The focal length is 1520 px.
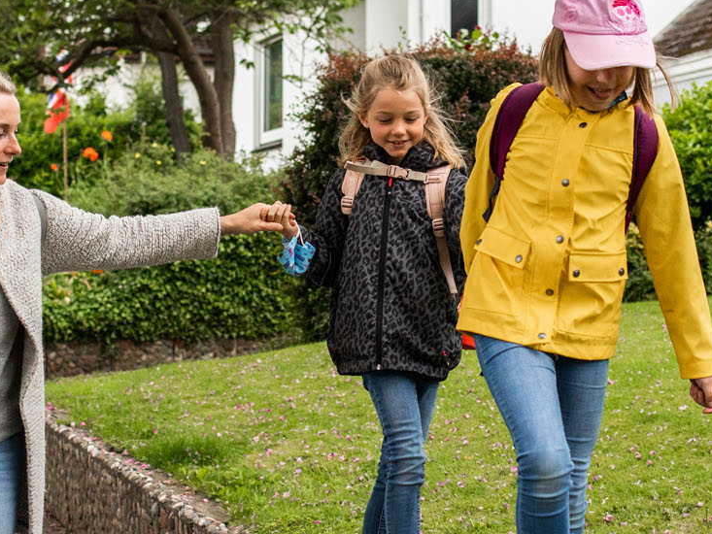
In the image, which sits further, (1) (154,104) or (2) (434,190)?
(1) (154,104)

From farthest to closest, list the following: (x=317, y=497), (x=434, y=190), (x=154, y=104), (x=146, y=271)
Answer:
1. (x=154, y=104)
2. (x=146, y=271)
3. (x=317, y=497)
4. (x=434, y=190)

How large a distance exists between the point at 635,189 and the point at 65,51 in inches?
728

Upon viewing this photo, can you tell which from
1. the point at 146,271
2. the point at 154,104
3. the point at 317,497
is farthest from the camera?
the point at 154,104

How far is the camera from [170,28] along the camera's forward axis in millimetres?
19168

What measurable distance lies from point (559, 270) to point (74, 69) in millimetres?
17405

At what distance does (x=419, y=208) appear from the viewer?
15.1 ft

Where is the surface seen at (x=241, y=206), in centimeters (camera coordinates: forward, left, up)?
(1532, 116, 61)

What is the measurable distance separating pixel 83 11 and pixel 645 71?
15.9 meters

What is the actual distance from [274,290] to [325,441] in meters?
6.68

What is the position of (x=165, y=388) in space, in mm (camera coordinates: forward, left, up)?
(10514, 1321, -846)

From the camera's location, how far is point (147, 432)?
28.6ft

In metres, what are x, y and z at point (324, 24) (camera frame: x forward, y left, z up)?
(19.87, 0.41, 3.15)

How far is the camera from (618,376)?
337 inches

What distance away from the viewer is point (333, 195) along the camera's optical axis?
4775mm

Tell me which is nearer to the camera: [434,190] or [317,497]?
[434,190]

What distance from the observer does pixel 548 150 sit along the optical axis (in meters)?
3.95

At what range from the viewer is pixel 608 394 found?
26.8ft

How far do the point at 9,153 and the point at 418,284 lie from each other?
1282 millimetres

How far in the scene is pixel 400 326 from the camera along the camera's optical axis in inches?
178

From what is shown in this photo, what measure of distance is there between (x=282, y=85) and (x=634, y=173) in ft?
70.9

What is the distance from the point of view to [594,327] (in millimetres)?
3896
